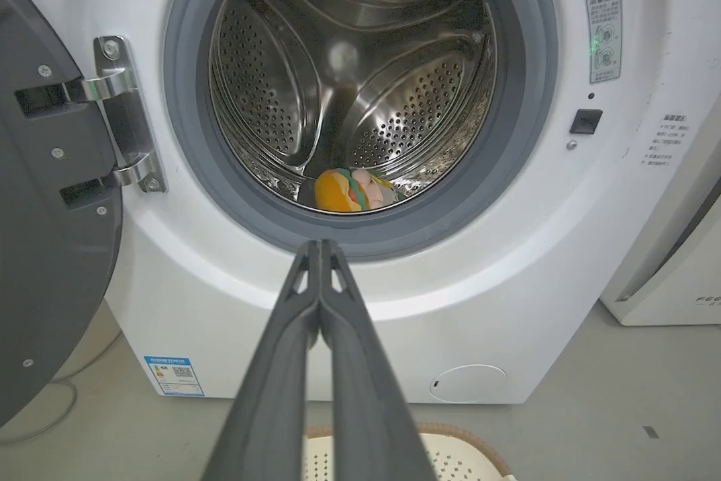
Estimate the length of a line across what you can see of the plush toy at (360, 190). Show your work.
Real size ≈ 13.4 cm
Edges: (315, 190), (393, 190)
Size in the image = 393 - 315 = 78 px
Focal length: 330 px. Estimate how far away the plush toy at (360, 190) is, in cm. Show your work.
Distance from the camera = focal length * real size / size in the image = 330 * 13.4 / 78 = 56.7 cm
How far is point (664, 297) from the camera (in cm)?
61.5
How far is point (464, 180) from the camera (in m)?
0.36
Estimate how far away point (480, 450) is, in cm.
36.8
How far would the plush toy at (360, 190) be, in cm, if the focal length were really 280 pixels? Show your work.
Distance from the camera = focal length * real size / size in the image = 280 * 13.4 / 78 = 48.1 cm
